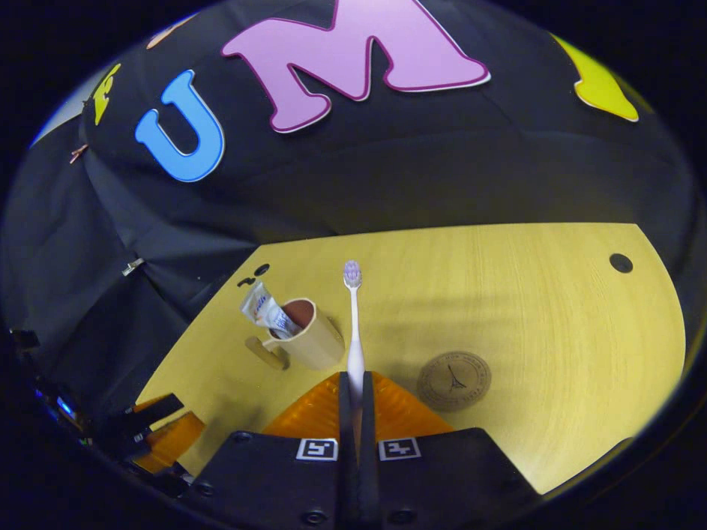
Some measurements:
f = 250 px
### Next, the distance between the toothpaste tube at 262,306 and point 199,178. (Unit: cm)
47.2 centimetres

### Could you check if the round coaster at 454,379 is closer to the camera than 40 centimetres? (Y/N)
Y

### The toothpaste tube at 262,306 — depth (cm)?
28.5 centimetres

